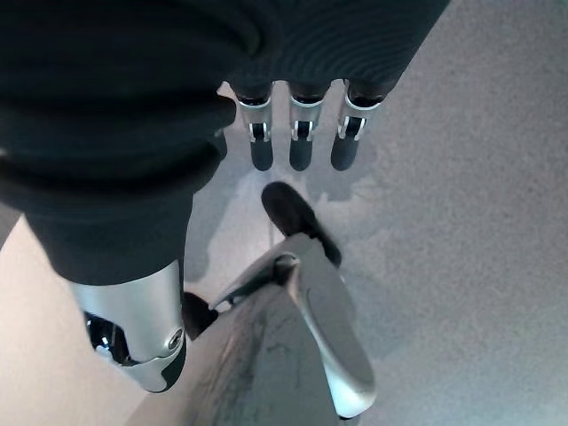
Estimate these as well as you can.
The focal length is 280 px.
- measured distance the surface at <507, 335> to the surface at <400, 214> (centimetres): 27
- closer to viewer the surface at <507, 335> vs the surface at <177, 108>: surface at <177, 108>
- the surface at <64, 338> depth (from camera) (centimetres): 68
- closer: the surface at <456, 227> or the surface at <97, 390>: surface at <456, 227>
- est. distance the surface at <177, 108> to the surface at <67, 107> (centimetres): 2
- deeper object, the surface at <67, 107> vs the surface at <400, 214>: surface at <400, 214>
